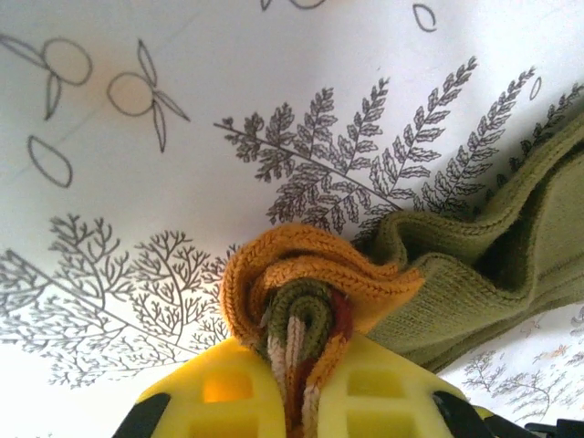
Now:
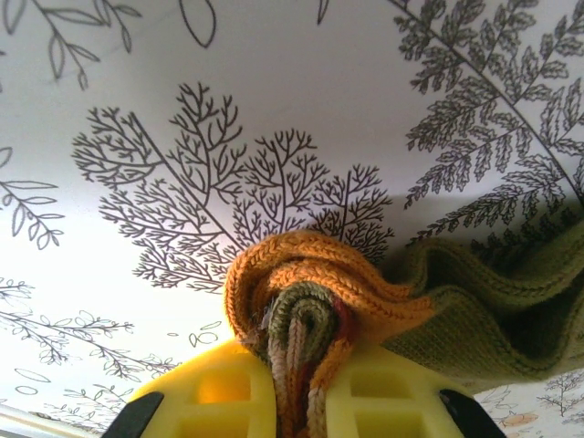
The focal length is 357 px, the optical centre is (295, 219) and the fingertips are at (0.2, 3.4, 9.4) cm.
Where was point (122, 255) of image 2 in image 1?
[31, 369]
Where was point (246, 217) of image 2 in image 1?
[146, 308]
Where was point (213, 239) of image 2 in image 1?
[120, 333]
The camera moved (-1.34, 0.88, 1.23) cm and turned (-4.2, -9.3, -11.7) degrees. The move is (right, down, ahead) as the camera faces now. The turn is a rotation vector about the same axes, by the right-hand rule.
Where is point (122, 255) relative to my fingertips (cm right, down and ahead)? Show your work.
In image 1: (31, 369)
Lens distortion: small
With the camera's turn undone = (31, 369) rotated by (4.2, 9.3, 11.7) degrees = (97, 282)
Parallax in y = 282 - 255 = 27 px
Pixels from centre = 282 - 219 = 63 px
Depth = (focal length * move down - pixels from centre * move ahead) / parallax = (357 * 0.88 - 63 * 1.23) / 27 = (314.16 - 77.49) / 27 = 236.67 / 27 = 8.8 cm
Right of the camera = (x - centre x) * depth / focal length = (122 - 295) * 8.8 / 357 = -4.3 cm
Down from the camera = (y - centre y) * depth / focal length = (255 - 219) * 8.8 / 357 = 0.9 cm
Offset = (right, down, depth) - fingertips = (-4.3, 0.9, 8.8) - (0.2, 3.4, 9.4) = (-4.5, -2.5, -0.6) cm
Between the fingers? no
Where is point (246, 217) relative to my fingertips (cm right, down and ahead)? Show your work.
In image 1: (146, 308)
Lens distortion: small
With the camera's turn undone = (146, 308) rotated by (4.2, 9.3, 11.7) degrees = (200, 253)
Parallax in x = 200 - 246 = -46 px
Pixels from centre = 200 - 295 = -95 px
Depth = (focal length * move right - pixels from centre * move ahead) / parallax = (357 * (-1.34) - (-95) * 1.23) / (-46) = (-478.38 - (-116.85)) / (-46) = -361.53 / (-46) = 7.9 cm
Right of the camera = (x - centre x) * depth / focal length = (246 - 295) * 7.9 / 357 = -1.1 cm
Down from the camera = (y - centre y) * depth / focal length = (217 - 219) * 7.9 / 357 = 0.0 cm
Offset = (right, down, depth) - fingertips = (-1.1, 0.0, 7.9) - (0.2, 3.4, 9.4) = (-1.3, -3.4, -1.5) cm
Between the fingers? no
